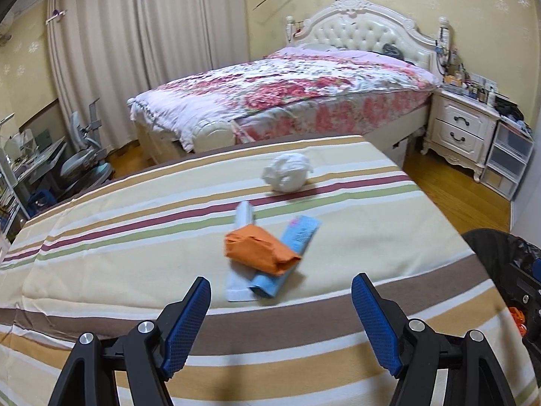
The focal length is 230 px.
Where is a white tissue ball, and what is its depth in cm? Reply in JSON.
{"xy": [286, 173], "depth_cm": 21.7}
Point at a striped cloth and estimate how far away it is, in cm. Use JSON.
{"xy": [282, 375], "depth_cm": 11.3}
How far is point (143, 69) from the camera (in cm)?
176.1
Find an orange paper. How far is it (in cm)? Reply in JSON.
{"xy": [251, 246], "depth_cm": 15.5}
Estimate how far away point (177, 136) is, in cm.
52.9
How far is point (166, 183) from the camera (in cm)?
28.0
